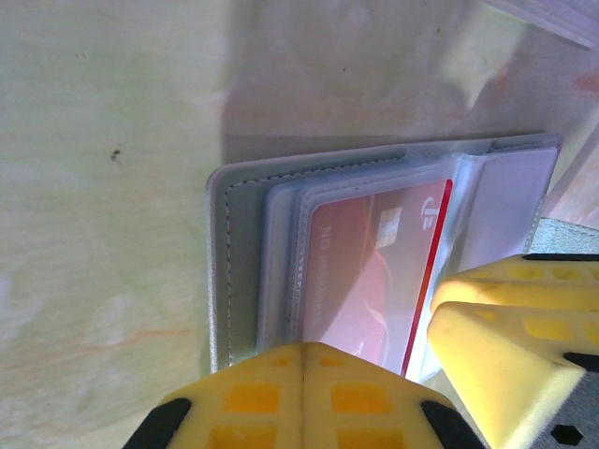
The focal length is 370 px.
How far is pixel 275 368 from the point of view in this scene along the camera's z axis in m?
0.08

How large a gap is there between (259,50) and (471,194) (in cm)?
8.6

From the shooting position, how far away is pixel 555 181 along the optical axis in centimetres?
18.1

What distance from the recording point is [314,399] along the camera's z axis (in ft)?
0.21

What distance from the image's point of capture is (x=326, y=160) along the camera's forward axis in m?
0.09

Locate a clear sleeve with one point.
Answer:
[281,253]

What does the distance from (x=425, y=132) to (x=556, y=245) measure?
0.12 metres

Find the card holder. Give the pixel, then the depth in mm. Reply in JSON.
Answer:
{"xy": [236, 243], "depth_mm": 79}

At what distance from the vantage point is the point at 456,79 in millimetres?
107

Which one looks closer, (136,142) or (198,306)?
(136,142)

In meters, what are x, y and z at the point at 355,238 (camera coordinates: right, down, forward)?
(0.014, 0.003, 0.091)

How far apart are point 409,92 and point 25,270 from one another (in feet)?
0.31

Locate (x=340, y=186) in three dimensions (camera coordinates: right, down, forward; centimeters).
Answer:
(0.9, -0.8, 8.2)

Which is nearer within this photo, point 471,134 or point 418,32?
point 418,32

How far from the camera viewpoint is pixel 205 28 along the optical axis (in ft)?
0.20

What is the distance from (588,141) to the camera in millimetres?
188

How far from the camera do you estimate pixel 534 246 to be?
0.596ft

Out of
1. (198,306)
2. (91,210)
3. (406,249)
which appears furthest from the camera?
(406,249)

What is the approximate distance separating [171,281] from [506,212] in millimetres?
131
